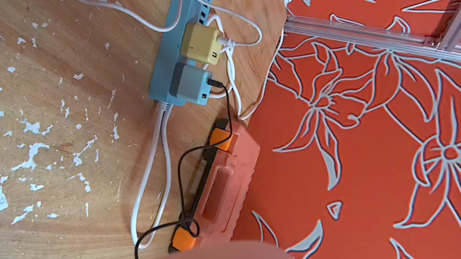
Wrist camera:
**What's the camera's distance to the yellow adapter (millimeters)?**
376 millimetres

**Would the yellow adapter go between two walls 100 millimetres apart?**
yes

